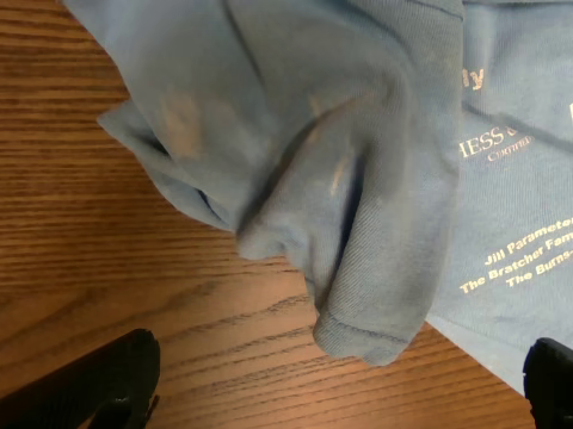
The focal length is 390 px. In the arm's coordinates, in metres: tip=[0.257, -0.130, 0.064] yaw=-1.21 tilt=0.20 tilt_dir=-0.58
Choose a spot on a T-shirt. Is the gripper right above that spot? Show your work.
T-shirt: at (464, 150)
Spot straight below the gripper: (324, 279)
Gap right in the image ≈ 0.058 m
Gap up in the image ≈ 0.037 m
Image right, in the arm's axes = (cos(yaw), sin(yaw)) = (cos(-1.21), sin(-1.21)) = (0.353, -0.936)
Image up, in the arm's axes = (-sin(yaw), cos(yaw)) = (0.936, 0.353)
Move = gap right × image right + gap up × image up = 0.058 × (0.353, -0.936) + 0.037 × (0.936, 0.353) = (0.055, -0.041) m
New position = tip + move = (0.257, -0.130) + (0.055, -0.041) = (0.312, -0.171) m
Length of the move = √(0.055² + (-0.041)²) = 0.069 m
Lined up (within 0.02 m)? 0.069 ≥ 0.02, so no
